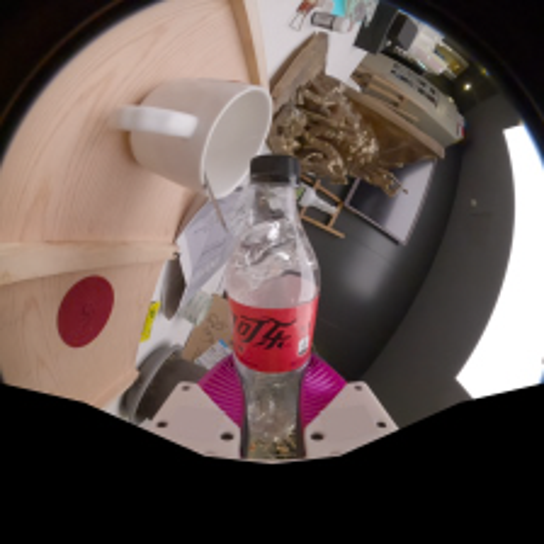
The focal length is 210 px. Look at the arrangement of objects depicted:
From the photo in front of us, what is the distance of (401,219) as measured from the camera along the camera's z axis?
2.10 meters

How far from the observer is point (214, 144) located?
0.16 meters

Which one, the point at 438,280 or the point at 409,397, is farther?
the point at 438,280

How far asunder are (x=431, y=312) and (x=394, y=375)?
0.90 metres

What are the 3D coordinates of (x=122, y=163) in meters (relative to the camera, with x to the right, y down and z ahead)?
(-0.123, -0.087, 0.122)

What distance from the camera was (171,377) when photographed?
1.220 feet

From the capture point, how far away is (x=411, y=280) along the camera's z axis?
2.30m

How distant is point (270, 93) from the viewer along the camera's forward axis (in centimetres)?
23.9

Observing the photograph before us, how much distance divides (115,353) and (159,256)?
0.17m

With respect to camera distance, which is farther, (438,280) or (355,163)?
(438,280)

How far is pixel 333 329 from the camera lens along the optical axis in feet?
8.18

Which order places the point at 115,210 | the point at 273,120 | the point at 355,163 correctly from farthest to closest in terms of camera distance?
the point at 355,163 > the point at 273,120 > the point at 115,210

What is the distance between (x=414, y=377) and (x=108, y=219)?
2731 mm

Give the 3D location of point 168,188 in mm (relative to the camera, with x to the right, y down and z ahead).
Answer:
(-119, -94, 208)

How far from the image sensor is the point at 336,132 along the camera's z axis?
0.34 meters

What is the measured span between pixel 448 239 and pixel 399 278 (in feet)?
3.10

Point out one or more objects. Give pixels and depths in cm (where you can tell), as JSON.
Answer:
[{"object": "red label", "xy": [273, 338], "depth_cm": 9.9}, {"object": "pale wooden desk", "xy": [74, 231]}, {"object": "white ceramic mug", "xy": [200, 129], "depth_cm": 8.5}]

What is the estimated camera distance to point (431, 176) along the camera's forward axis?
194.3 centimetres
